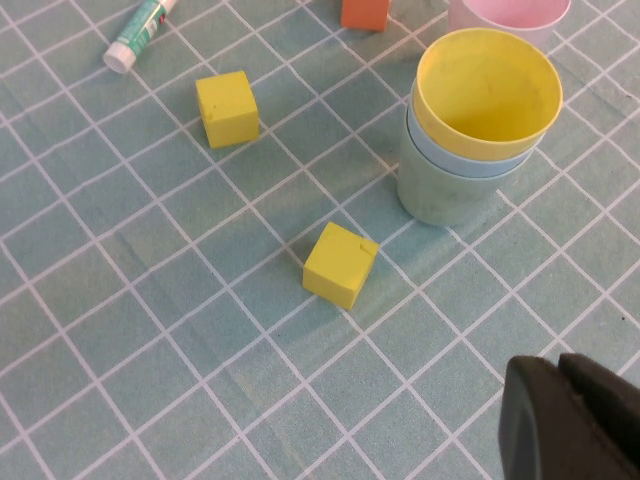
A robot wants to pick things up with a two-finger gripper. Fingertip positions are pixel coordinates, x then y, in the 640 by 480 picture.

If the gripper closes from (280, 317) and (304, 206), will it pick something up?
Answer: No

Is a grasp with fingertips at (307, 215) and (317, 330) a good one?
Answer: Yes

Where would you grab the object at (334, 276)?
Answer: [[299, 254], [379, 292]]

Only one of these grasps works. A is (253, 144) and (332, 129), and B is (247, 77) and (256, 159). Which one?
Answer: B

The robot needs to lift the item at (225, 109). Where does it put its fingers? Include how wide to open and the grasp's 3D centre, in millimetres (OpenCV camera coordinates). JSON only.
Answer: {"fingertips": [[189, 129], [269, 111]], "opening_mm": 58, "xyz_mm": [-67, -91, 438]}

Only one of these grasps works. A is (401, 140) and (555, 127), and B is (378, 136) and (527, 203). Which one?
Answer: A

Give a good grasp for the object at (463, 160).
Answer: [[402, 86], [552, 145]]

